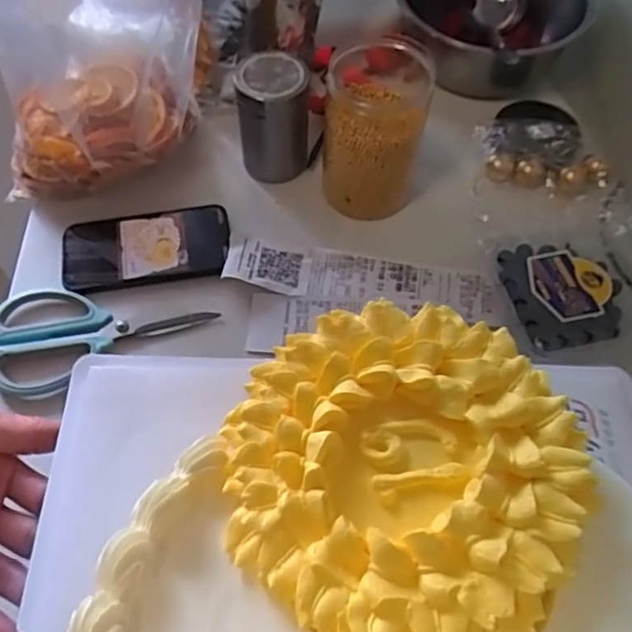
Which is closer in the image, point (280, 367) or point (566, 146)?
point (280, 367)

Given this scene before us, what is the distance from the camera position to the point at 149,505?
22.4 cm

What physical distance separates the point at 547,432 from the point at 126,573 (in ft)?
0.513

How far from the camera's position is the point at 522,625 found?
207 millimetres

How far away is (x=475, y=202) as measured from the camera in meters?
0.593

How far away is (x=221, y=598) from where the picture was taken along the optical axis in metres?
0.213

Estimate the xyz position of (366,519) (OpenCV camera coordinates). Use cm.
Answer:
(1.8, 7.2, 22.9)

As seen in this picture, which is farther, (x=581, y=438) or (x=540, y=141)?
(x=540, y=141)

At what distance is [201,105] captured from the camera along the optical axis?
0.655 metres

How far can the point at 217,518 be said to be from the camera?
232 millimetres

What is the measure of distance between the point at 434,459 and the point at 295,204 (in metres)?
0.439

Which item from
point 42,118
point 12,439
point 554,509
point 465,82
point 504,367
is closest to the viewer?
point 554,509

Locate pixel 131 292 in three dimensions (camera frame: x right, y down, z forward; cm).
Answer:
(-16.0, -2.0, 54.5)

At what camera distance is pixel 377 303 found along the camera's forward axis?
27.0 cm

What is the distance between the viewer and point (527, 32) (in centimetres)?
71.0

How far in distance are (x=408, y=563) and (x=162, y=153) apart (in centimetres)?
46.3

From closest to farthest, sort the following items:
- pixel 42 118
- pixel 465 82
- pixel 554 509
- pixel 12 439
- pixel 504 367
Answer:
1. pixel 554 509
2. pixel 504 367
3. pixel 12 439
4. pixel 42 118
5. pixel 465 82

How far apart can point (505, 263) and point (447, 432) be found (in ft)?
1.067

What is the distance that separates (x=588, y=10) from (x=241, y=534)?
2.081 ft

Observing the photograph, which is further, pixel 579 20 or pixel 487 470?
pixel 579 20

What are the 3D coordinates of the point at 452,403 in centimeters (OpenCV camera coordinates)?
(5.2, 3.3, 24.5)

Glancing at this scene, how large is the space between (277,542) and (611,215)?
48.9 centimetres

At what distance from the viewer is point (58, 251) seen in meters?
0.591
